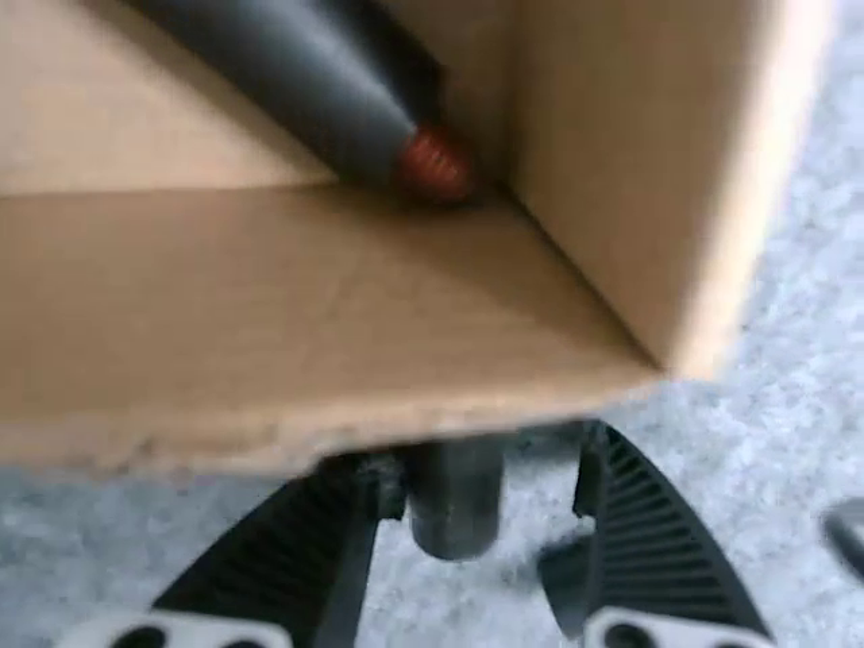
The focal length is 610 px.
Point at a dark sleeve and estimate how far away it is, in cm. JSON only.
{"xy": [454, 497], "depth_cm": 10.1}
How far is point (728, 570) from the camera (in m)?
0.083
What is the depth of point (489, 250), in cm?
7.2
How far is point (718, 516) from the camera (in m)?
0.139
